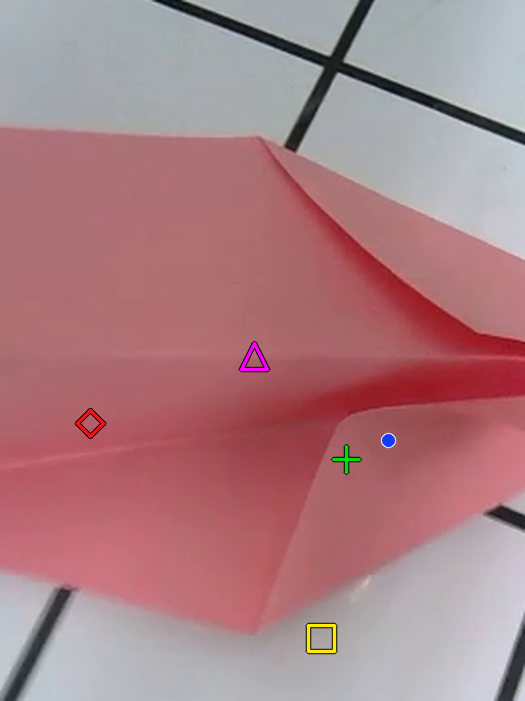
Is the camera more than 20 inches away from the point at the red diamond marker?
Nope
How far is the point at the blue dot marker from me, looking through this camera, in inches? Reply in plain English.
That's 6.9 inches.
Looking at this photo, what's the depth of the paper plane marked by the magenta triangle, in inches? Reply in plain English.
Approximately 7.1 inches.
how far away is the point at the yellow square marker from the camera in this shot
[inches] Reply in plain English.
Its depth is about 6.3 inches.
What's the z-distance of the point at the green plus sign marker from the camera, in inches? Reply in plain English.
The depth is 6.9 inches.
